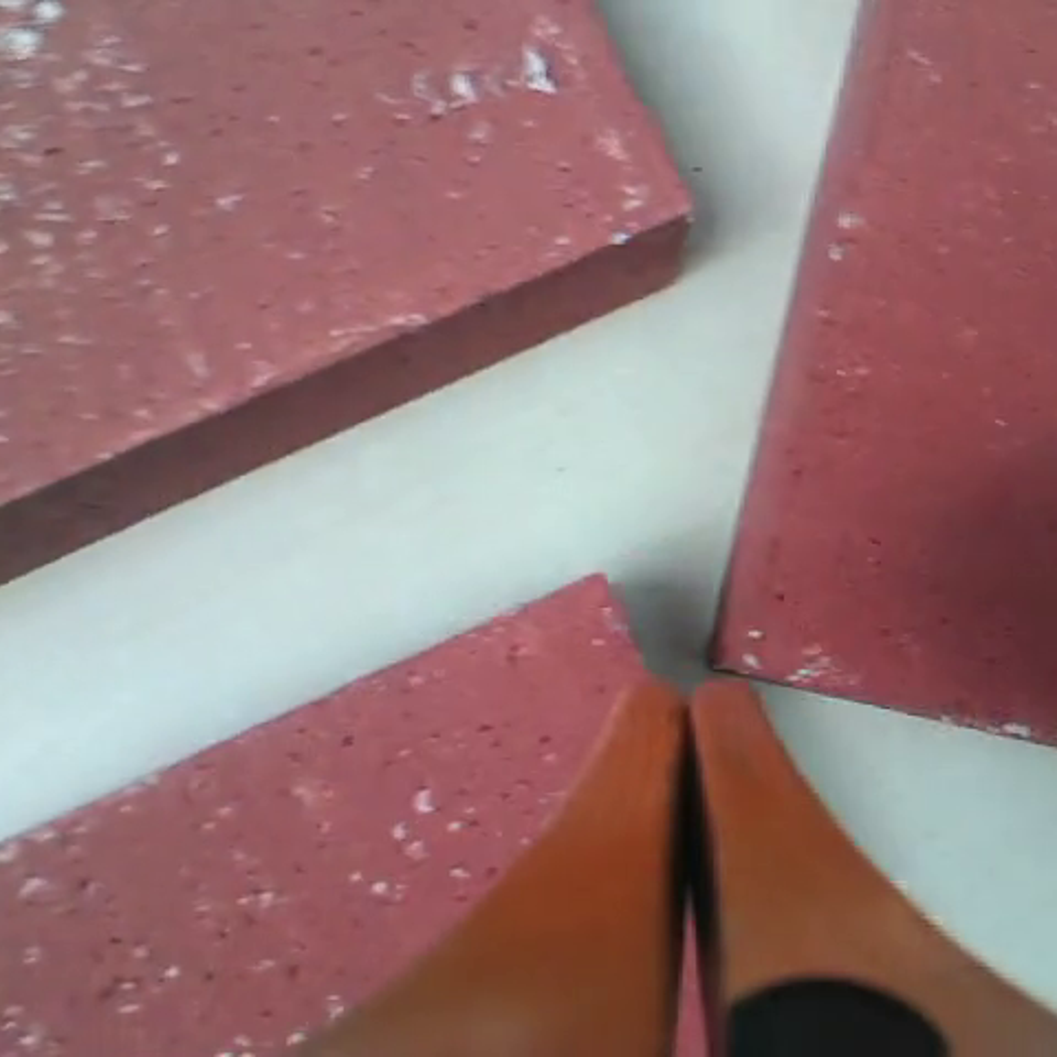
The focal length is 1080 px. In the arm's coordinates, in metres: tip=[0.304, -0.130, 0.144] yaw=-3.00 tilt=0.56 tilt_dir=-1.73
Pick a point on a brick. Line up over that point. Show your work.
Brick: pixel (1018, 516)
Going straight down, the gripper lands at: (589, 720)
Offset right in the picture ≈ 0.095 m
Offset up in the picture ≈ 0.043 m
Picture right, in the arm's axes = (cos(yaw), sin(yaw)) = (cos(-3.00), sin(-3.00)) = (-0.990, -0.141)
Picture up, in the arm's axes = (-sin(yaw), cos(yaw)) = (0.141, -0.990)
Move = offset right × picture right + offset up × picture up = 0.095 × (-0.990, -0.141) + 0.043 × (0.141, -0.990) = (-0.088, -0.056) m
Goal = tip + move = (0.304, -0.130) + (-0.088, -0.056) = (0.216, -0.186) m
Length of the move = √((-0.088)² + (-0.056)²) = 0.104 m
Already lined up (within 0.02 m)? 0.104 ≥ 0.02, so no
